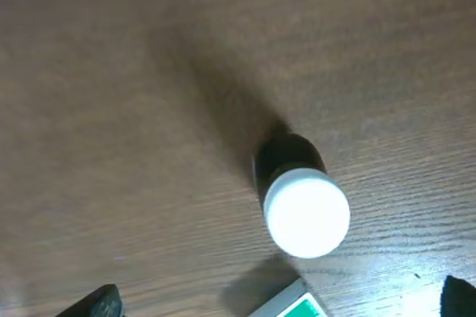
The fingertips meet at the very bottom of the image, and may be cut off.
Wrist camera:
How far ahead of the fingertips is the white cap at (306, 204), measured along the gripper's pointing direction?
about 1.9 inches
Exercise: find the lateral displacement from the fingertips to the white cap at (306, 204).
right by 0.6 inches
